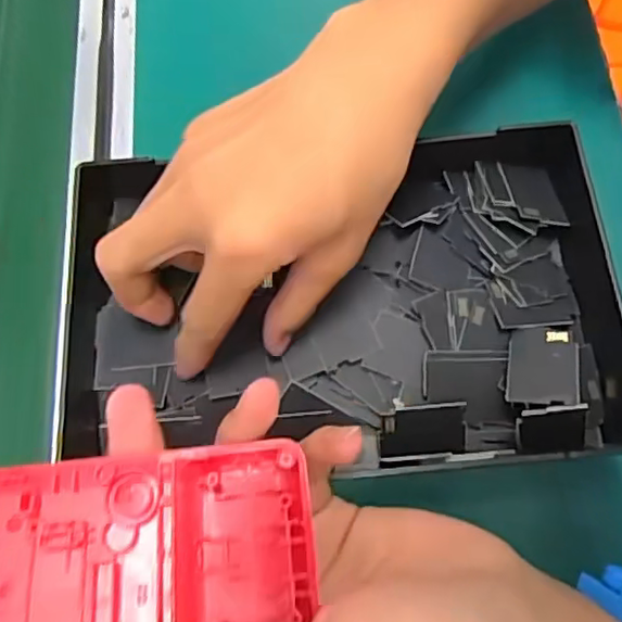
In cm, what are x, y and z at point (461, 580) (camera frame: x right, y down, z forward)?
(4.6, 8.1, 20.8)

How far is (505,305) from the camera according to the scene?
1.047 feet

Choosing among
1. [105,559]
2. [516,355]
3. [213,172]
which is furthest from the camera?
[516,355]

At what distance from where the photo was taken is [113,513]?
0.21m

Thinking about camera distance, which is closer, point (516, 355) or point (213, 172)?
point (213, 172)

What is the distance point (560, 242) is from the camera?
343mm

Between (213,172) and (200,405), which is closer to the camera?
(213,172)

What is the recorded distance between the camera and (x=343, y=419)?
0.32 metres

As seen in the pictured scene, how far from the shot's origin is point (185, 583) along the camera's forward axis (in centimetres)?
20.5

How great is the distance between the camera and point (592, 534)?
320mm

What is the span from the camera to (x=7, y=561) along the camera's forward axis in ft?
0.67

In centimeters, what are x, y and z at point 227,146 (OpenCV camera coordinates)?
(-3.3, -6.6, 25.1)

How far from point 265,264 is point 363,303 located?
0.316 feet

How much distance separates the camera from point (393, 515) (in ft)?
0.82

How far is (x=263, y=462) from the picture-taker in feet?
0.71

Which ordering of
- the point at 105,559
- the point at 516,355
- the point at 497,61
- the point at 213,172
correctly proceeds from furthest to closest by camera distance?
the point at 497,61 → the point at 516,355 → the point at 213,172 → the point at 105,559

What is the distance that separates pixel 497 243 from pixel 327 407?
121mm

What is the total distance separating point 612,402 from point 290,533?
191mm

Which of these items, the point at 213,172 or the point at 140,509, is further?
the point at 213,172

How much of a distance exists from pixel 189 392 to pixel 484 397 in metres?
0.14

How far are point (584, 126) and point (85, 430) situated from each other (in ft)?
1.06

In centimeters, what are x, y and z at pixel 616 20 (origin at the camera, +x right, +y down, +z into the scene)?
(25.5, -24.3, 50.2)

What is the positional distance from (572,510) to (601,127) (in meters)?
0.21
